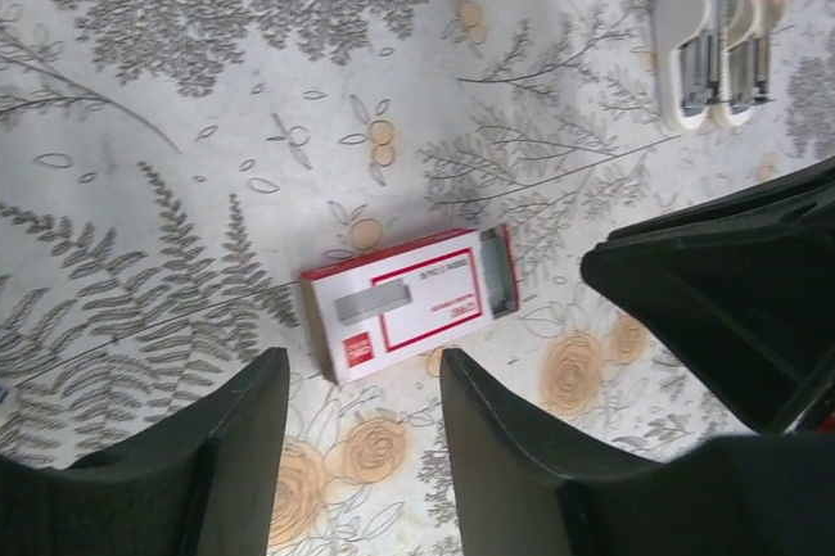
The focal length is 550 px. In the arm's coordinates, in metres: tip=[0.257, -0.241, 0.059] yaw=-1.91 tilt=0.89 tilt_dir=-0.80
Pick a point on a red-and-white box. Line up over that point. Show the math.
Red-and-white box: pixel (393, 302)
Where the gripper would land: (311, 329)
Error right in the image ~ 0.028 m
Error up in the image ~ 0.008 m
Image right, in the arm's axes = (cos(yaw), sin(yaw)) = (cos(-1.91), sin(-1.91)) = (-0.333, -0.943)
Image up, in the arm's axes = (-sin(yaw), cos(yaw)) = (0.943, -0.333)
Move = error right * image right + error up * image up = 0.028 * (-0.333, -0.943) + 0.008 * (0.943, -0.333) = (-0.002, -0.029) m
Target = tip + move = (0.257, -0.241) + (-0.002, -0.029) = (0.255, -0.270) m
Distance to move = sqrt((-0.002)**2 + (-0.029)**2) = 0.029 m
Lined up before moving (within 0.02 m)? 0.029 >= 0.02, so no
